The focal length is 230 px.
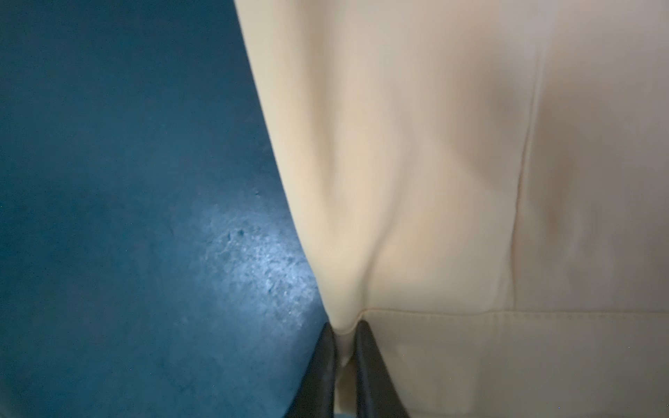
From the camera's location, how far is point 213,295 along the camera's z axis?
0.106m

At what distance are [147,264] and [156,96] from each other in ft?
0.242

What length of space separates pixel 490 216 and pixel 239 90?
11.7cm

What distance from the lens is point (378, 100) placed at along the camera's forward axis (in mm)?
94

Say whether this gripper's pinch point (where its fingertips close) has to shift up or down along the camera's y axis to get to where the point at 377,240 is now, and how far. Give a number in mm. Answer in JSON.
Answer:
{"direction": "up", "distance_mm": 36}

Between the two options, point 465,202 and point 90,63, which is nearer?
point 465,202

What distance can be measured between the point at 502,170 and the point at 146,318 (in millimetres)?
168

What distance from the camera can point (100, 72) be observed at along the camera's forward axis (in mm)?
113

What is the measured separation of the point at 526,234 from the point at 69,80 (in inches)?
8.52

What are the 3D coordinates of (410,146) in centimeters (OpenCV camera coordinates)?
(2.7, -2.1, 9.3)

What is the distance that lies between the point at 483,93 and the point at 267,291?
118mm

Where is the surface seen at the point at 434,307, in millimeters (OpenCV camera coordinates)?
(37, 40, 95)

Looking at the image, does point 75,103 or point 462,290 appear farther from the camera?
point 75,103

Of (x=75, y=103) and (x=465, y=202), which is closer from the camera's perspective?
(x=465, y=202)

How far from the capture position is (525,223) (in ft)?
0.299

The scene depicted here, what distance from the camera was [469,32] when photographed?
0.092 metres

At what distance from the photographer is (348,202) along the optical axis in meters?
0.096

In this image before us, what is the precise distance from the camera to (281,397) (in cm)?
10.3

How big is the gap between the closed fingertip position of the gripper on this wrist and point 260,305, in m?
0.037

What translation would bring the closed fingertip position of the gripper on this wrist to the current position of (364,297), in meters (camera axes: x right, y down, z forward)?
(0.010, -0.014, 0.003)

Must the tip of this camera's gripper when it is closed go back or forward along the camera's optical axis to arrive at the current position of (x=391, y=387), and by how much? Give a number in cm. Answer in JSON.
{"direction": "back", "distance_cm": 3.1}

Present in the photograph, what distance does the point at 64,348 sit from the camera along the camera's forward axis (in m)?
0.115

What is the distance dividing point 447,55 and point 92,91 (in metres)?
0.163

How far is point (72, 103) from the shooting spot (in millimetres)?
114

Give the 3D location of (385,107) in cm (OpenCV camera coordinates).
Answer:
(1.7, -3.6, 9.3)
